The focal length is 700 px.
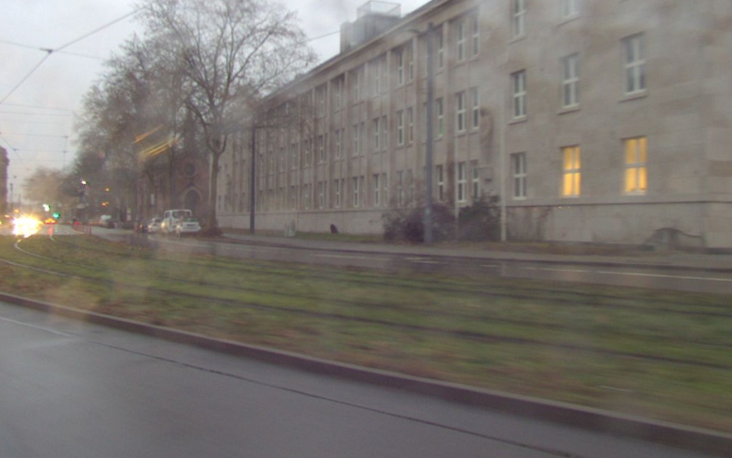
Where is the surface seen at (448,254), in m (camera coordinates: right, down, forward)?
(2.81, 0.85, 24.37)

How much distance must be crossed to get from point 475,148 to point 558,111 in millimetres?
6502

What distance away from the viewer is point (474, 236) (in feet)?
92.6

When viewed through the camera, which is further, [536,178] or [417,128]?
[417,128]

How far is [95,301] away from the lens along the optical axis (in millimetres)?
11075

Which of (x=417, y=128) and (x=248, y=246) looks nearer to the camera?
(x=248, y=246)

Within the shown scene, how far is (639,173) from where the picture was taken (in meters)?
25.0

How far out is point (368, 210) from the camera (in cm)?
4461

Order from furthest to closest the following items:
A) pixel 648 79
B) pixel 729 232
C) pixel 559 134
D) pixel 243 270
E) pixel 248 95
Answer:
1. pixel 248 95
2. pixel 559 134
3. pixel 648 79
4. pixel 729 232
5. pixel 243 270

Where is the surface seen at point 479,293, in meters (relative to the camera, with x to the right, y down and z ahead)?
(2.01, 1.11, 12.72)

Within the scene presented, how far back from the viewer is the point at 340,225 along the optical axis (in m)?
49.1

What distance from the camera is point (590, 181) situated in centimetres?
2681

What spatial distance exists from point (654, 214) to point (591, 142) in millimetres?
3988

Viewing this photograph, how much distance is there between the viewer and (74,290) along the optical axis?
41.6 feet

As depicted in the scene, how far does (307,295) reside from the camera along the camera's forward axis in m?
12.3

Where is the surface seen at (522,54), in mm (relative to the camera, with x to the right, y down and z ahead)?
(6738, -7336, 30435)

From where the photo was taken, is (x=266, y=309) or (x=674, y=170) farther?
(x=674, y=170)

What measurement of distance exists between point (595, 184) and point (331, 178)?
2701 centimetres

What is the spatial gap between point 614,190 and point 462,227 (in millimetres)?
6201

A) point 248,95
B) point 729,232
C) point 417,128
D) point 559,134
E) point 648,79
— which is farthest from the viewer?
point 248,95

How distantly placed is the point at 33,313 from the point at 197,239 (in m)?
35.5

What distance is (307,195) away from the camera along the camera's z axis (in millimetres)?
56117

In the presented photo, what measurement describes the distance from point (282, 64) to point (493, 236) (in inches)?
939
